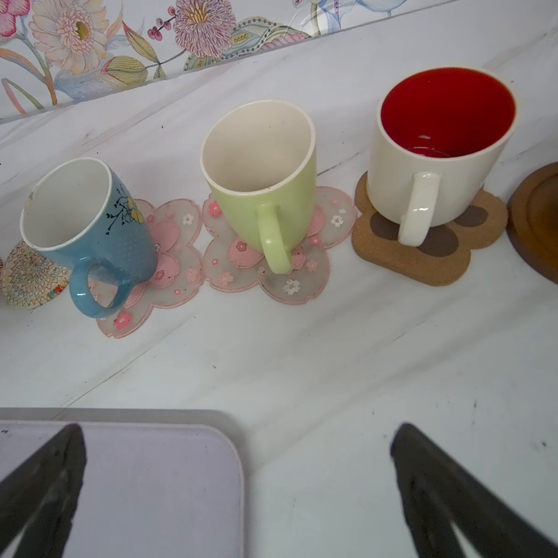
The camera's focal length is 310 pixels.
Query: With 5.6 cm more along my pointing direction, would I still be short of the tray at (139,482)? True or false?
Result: true
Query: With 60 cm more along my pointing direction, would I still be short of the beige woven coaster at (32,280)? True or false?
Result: false
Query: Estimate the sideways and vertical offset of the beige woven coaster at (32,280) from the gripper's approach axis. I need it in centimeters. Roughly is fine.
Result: left: 23, then down: 9
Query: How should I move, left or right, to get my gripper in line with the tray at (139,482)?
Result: left
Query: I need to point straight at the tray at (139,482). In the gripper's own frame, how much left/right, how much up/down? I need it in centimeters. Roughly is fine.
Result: left: 7, then down: 16
